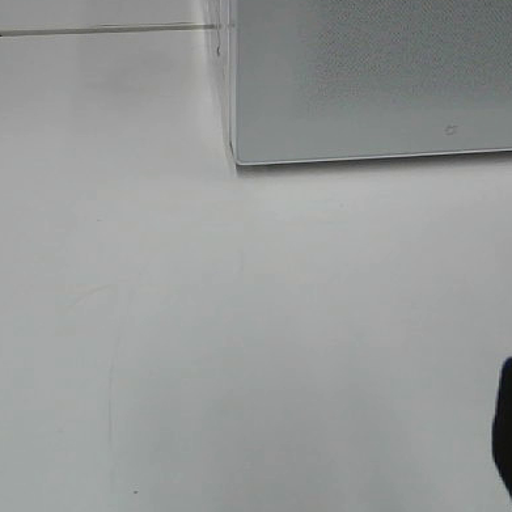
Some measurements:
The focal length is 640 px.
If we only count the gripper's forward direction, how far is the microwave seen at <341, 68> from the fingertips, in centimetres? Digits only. 38.8
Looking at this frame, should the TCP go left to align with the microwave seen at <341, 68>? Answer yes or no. No
